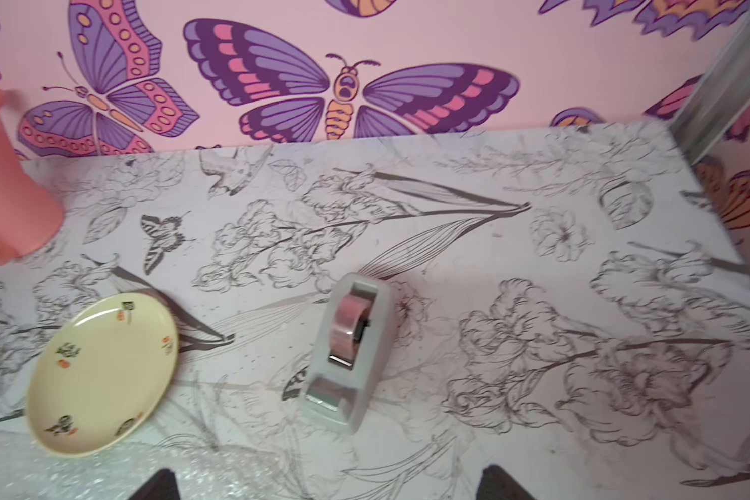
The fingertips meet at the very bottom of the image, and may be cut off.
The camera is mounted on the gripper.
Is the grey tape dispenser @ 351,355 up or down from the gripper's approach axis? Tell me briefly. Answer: Go down.
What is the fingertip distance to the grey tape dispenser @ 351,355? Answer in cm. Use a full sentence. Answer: Measured from the fingertips, the grey tape dispenser @ 351,355 is 17.4cm away.
